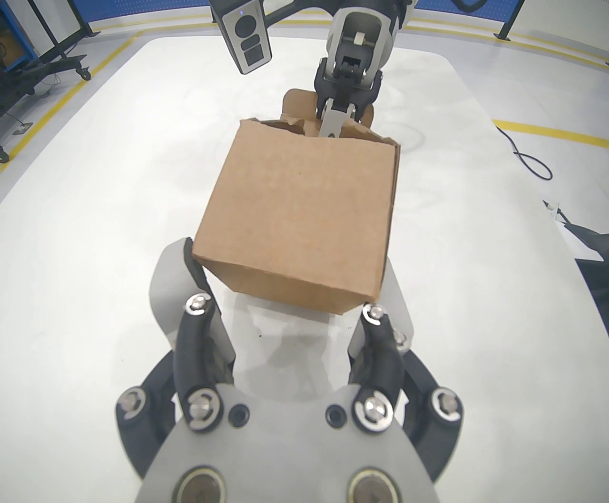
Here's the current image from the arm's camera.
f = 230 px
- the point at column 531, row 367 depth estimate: 14.9 cm
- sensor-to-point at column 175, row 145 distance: 26.1 cm
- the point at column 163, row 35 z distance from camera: 206.8 cm
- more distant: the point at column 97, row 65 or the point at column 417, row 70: The point at column 97, row 65
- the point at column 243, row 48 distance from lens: 18.5 cm
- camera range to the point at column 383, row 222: 9.6 cm
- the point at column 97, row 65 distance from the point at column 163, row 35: 71.1 cm
